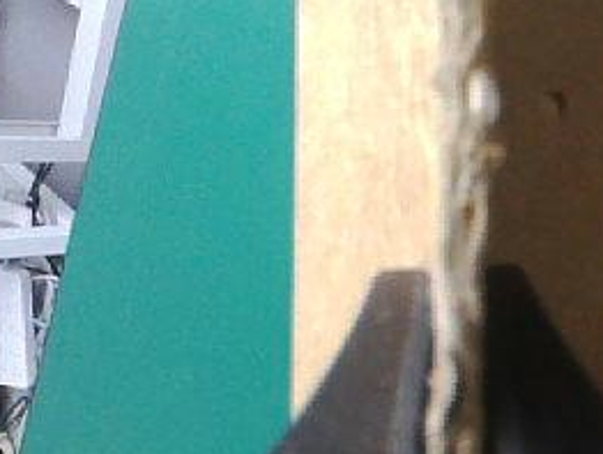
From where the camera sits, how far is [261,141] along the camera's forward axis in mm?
481

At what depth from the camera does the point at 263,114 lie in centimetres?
47.9

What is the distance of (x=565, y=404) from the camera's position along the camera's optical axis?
3.50 inches

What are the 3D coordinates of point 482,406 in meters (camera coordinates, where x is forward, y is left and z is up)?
(0.091, -0.014, -0.014)

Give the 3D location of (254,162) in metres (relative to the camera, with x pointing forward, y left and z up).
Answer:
(0.484, 0.020, 0.027)

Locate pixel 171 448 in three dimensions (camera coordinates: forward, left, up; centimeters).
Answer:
(53.9, 5.6, -9.6)

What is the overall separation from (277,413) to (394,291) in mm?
366

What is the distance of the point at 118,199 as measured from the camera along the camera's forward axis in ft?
1.921

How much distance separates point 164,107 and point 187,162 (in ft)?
0.110

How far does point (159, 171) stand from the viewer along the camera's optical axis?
0.551 meters

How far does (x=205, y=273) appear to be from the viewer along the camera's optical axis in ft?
1.699

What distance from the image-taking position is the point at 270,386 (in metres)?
0.476

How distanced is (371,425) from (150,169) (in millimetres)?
479

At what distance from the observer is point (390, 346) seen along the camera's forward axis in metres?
0.100

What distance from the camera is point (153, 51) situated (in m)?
0.556
